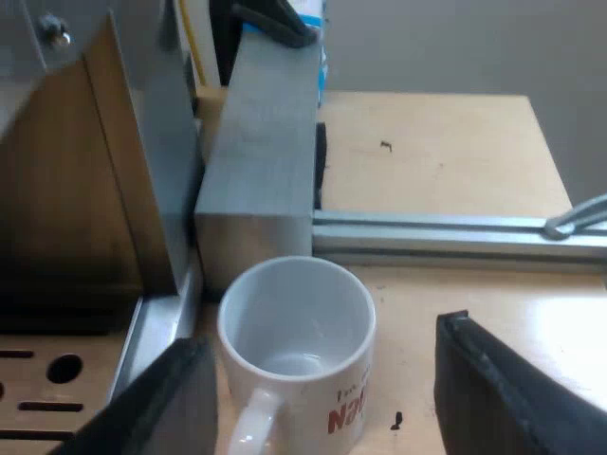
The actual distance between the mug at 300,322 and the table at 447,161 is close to 0.272 m.
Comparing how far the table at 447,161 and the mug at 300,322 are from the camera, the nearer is the mug.
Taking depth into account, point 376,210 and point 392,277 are 0.077 m apart.
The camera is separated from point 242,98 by 0.474 m.
